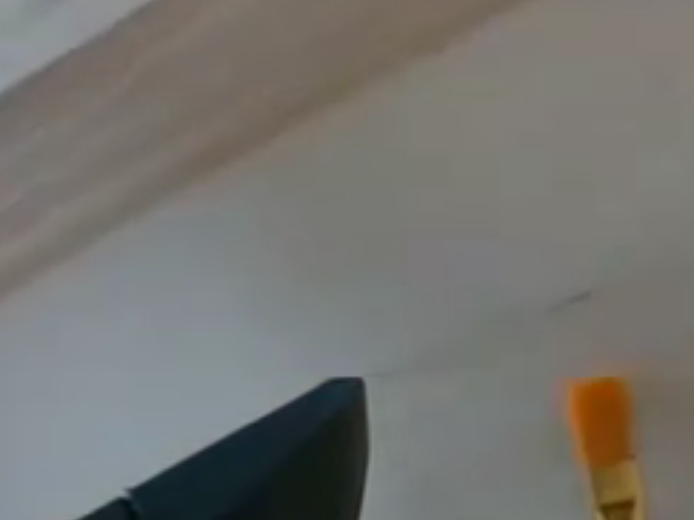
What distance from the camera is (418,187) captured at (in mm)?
113

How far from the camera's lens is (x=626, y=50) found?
10.3cm

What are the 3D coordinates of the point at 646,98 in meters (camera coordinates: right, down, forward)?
(0.035, -0.019, 0.103)

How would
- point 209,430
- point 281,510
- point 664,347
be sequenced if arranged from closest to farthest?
point 281,510 < point 664,347 < point 209,430

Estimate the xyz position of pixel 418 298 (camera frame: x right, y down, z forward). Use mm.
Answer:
(9, 5, 116)

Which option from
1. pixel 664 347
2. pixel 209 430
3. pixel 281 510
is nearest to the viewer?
pixel 281 510

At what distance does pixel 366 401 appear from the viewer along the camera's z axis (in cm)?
11.7

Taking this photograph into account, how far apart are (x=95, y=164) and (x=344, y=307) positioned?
0.117ft

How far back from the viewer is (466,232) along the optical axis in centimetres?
11.3

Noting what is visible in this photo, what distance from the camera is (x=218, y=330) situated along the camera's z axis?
0.125m

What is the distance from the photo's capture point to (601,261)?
0.355 feet

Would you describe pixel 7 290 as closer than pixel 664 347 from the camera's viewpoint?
No

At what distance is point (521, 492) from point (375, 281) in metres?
0.033

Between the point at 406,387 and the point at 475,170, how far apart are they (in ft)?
0.096

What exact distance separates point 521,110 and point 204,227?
0.043 meters

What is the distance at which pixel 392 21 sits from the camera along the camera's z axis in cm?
11.0

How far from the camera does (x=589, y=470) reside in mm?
114

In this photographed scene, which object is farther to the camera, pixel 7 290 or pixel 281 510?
pixel 7 290

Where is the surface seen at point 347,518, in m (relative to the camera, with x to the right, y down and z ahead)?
(0.000, 0.028, 0.101)

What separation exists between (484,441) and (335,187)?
3.7 cm

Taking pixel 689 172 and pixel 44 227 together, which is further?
pixel 44 227

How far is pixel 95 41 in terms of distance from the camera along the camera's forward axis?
0.399 ft
